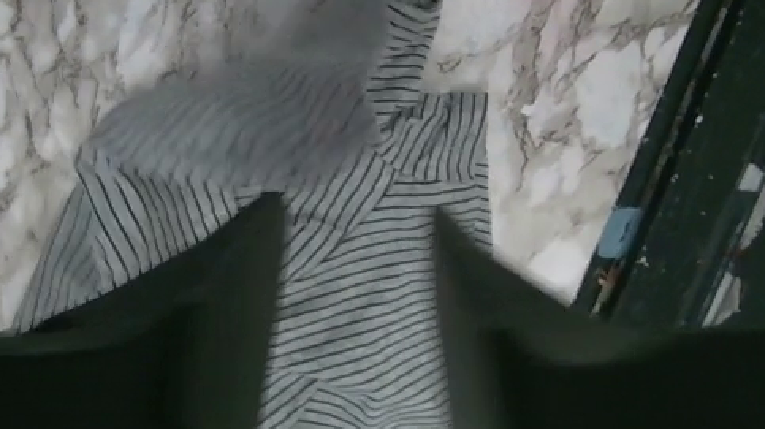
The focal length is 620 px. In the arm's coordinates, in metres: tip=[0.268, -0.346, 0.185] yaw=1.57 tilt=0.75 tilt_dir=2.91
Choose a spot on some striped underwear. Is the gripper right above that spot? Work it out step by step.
Striped underwear: pixel (327, 122)
Spot straight below the gripper: (291, 134)
Offset right in the picture ≈ 0.018 m
Offset up in the picture ≈ 0.005 m
Picture right, in the arm's axes = (cos(yaw), sin(yaw)) = (cos(1.57), sin(1.57)) = (0.001, 1.000)
Picture up, in the arm's axes = (-sin(yaw), cos(yaw)) = (-1.000, 0.001)
Move = offset right × picture right + offset up × picture up = 0.018 × (0.001, 1.000) + 0.005 × (-1.000, 0.001) = (-0.005, 0.018) m
Target = tip + move = (0.268, -0.346) + (-0.005, 0.018) = (0.263, -0.328) m
Length of the move = √((-0.005)² + 0.018²) = 0.019 m
Lined up (within 0.02 m)? 0.019 < 0.02, so yes
